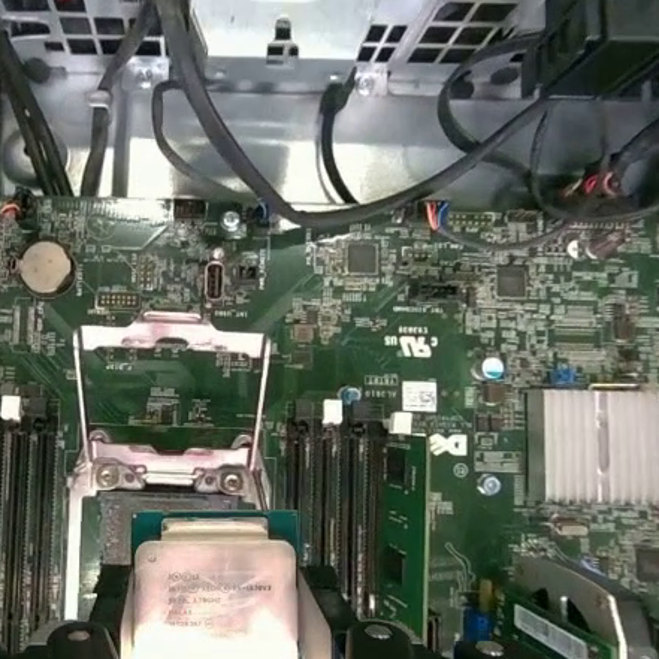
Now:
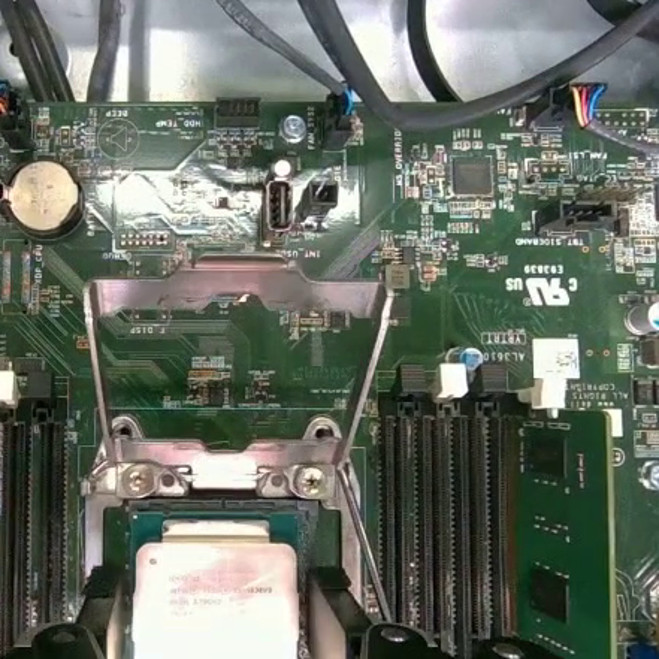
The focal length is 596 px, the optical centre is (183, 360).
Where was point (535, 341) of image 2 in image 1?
[404, 383]
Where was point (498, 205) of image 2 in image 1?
[381, 281]
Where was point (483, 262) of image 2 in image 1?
[368, 323]
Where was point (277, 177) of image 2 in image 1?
[214, 260]
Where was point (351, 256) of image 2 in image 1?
[270, 316]
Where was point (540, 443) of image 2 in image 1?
[392, 458]
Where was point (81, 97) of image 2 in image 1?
[76, 187]
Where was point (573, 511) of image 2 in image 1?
[408, 507]
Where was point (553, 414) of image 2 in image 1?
[401, 438]
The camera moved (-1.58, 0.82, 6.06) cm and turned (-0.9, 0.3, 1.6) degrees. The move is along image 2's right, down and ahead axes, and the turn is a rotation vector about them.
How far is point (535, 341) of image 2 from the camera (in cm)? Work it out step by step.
Same point in image 1: (404, 383)
Lens distortion: small
Without the rotation = (404, 383) rotated by (0.9, -0.3, -1.6) degrees = (401, 367)
Parallax in x = 401 - 535 = -134 px
Pixels from centre = 401 - 183 = 218 px
Depth = (focal length * move right - pixels from centre * move ahead) / parallax = (596 * (-1.58) - 218 * 6.06) / (-134) = (-941.68 - 1321.08) / (-134) = -2262.76 / (-134) = 16.9 cm
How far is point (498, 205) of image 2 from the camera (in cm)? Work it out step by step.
Same point in image 1: (381, 281)
Lens distortion: small
Without the rotation = (381, 281) rotated by (0.9, -0.3, -1.6) degrees = (376, 266)
Parallax in x = 376 - 498 = -122 px
Pixels from centre = 376 - 183 = 193 px
Depth = (focal length * move right - pixels from centre * move ahead) / parallax = (596 * (-1.58) - 193 * 6.06) / (-122) = (-941.68 - 1169.58) / (-122) = -2111.26 / (-122) = 17.3 cm
